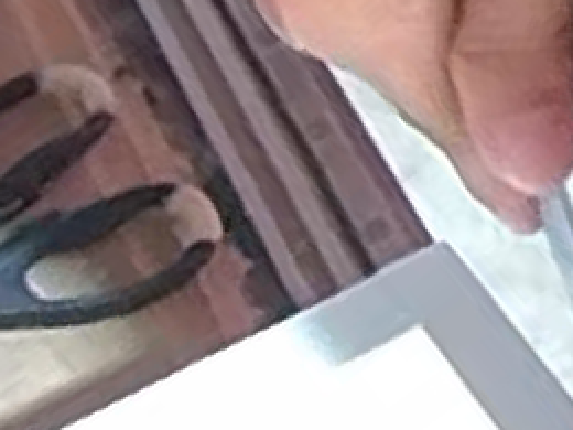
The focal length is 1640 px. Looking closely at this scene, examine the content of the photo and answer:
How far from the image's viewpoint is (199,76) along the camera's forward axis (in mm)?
664

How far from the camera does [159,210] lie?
58.7 centimetres

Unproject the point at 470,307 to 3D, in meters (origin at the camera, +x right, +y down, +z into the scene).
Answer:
(0.048, 0.024, 0.437)

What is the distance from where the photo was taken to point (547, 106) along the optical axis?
0.991 ft

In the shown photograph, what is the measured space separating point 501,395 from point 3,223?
22.4 cm

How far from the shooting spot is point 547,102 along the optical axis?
30.1 centimetres

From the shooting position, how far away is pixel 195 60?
670 millimetres

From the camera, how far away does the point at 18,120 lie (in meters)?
0.61

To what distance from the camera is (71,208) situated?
0.58 m

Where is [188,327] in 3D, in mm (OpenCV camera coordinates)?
(-34, 39, 568)

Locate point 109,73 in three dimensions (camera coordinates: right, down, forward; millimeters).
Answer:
(-69, -55, 638)

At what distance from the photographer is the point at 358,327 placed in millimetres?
436

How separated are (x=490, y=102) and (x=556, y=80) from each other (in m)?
0.01

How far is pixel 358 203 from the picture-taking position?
28.14 inches

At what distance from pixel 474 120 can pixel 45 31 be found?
0.37 metres
